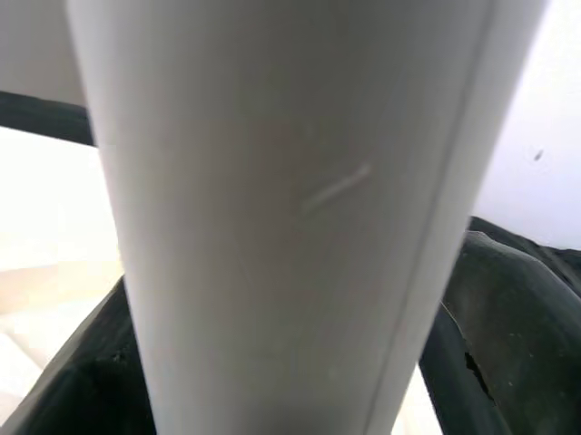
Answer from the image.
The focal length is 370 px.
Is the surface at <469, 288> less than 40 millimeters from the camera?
No.
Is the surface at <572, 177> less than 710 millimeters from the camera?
Yes.
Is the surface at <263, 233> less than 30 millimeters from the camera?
No.
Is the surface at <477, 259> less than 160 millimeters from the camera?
Yes.
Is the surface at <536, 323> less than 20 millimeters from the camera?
No.
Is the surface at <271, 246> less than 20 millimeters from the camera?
No.
